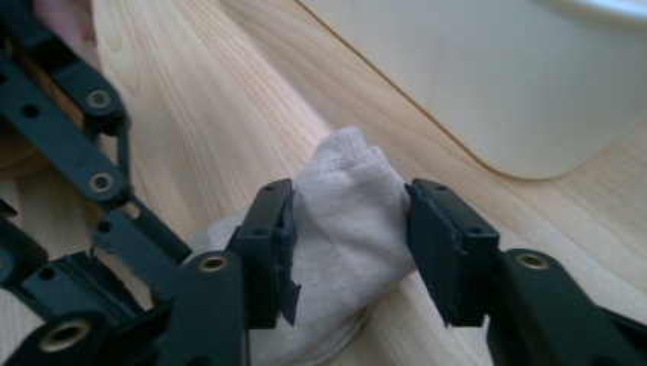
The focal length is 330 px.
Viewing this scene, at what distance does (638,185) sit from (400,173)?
0.093 meters

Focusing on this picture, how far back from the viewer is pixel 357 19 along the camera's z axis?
0.162m

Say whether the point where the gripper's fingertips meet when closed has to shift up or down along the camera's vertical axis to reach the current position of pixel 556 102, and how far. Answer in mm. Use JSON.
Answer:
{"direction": "up", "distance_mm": 30}

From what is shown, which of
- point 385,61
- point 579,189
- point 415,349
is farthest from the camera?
point 385,61

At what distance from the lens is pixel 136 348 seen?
0.057m

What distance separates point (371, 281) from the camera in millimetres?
91

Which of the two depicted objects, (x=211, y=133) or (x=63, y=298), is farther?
(x=211, y=133)

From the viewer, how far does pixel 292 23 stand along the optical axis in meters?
0.208

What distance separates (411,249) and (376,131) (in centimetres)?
8.0

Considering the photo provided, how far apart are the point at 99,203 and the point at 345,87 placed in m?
0.125

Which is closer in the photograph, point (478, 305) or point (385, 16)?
point (478, 305)

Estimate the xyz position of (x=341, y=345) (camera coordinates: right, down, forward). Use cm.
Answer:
(0.6, 5.3, 10.8)

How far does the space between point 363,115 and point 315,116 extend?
0.95 inches

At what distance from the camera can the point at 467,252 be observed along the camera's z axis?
2.59 inches

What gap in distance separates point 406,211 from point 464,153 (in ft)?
0.230

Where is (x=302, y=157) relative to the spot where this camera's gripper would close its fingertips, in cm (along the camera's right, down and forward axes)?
(-1.8, -1.8, 4.1)

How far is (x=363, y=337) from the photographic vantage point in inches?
4.40

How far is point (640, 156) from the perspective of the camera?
13.7 centimetres

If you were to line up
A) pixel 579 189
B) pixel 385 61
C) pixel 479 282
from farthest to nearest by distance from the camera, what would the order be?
pixel 385 61
pixel 579 189
pixel 479 282

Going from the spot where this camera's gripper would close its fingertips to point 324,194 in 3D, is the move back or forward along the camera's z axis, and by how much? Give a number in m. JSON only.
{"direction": "back", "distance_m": 0.025}

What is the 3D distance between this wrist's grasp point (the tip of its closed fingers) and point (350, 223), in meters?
0.024

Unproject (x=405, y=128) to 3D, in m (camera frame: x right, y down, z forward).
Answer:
(0.039, -0.025, 0.156)

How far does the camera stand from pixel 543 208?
0.130 metres

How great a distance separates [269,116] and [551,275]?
0.455 feet

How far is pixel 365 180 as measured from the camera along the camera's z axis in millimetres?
88

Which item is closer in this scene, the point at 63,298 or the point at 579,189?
the point at 63,298

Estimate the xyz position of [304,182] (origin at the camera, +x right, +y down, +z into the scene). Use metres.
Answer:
(-0.005, 0.000, 0.090)
